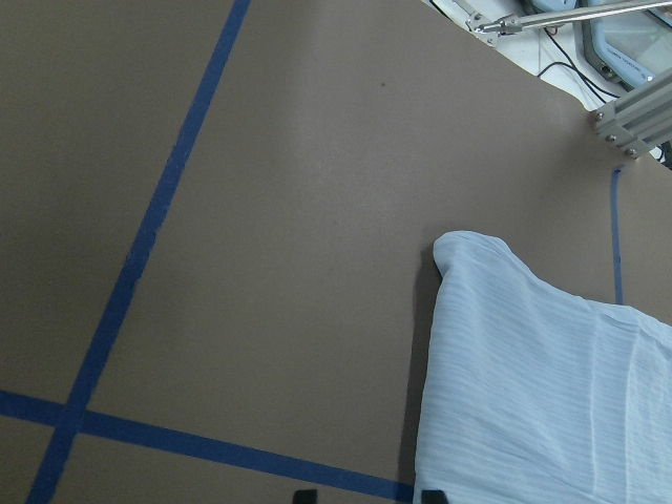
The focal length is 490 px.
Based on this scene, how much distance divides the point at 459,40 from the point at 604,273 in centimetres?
25.5

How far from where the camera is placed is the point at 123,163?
0.27m

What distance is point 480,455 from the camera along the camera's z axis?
321mm

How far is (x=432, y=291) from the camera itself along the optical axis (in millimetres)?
349

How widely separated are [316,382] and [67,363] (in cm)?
13.0

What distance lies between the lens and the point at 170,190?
0.915 ft

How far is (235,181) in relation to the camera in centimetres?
30.0

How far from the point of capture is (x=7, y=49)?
260 mm

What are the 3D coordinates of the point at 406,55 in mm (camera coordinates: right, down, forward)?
(59, -169, 412)

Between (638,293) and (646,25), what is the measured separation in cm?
62.6

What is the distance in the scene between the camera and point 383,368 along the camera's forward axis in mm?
310

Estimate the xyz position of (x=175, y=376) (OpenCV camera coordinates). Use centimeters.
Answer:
(-8.2, 6.2, 25.0)

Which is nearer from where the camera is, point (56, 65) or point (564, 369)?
point (56, 65)

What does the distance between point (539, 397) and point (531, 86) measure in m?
0.30

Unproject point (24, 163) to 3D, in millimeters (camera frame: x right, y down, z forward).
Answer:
(-158, -47, 247)

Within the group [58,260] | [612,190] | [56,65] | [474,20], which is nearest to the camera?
[58,260]

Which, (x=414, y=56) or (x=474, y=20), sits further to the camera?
(x=474, y=20)

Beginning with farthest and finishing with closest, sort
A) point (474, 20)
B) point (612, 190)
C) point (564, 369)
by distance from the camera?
point (474, 20), point (612, 190), point (564, 369)

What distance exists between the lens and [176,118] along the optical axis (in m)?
0.29

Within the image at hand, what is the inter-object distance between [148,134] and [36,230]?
81 mm

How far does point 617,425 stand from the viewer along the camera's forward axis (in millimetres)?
395

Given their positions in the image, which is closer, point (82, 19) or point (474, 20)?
point (82, 19)

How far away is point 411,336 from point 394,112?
0.18m
